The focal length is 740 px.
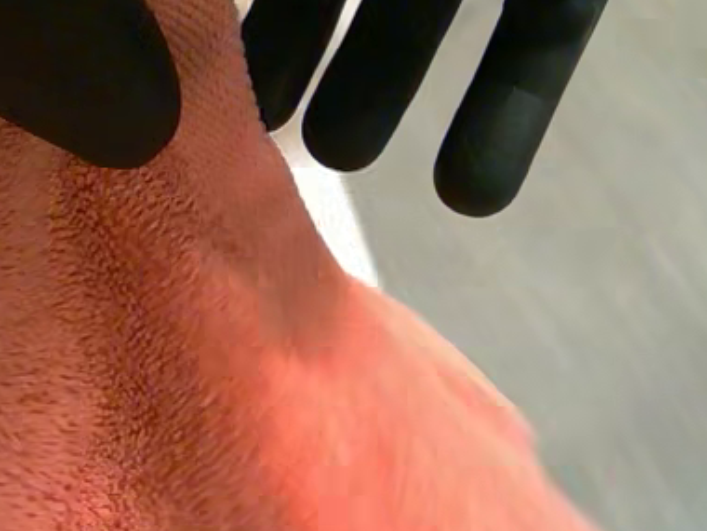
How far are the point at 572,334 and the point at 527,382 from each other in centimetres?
6.1

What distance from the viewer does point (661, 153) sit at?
74.9 centimetres

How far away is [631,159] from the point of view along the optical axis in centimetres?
76.2

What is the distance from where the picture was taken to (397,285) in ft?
2.758

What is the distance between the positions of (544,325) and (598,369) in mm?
64

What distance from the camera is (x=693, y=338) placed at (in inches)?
26.57

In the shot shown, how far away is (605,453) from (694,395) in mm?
87

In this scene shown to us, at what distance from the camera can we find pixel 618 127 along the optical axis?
2.562 ft

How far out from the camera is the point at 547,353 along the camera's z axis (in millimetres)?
731

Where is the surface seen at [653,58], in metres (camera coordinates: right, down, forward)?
(0.310, -0.216, 0.790)

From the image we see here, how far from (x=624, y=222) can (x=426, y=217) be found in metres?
0.209

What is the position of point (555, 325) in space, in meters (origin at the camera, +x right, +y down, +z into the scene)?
(0.189, 0.055, 0.737)

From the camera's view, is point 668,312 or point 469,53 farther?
point 469,53

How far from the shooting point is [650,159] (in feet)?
2.468

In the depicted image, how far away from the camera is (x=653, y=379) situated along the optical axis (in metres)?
0.679
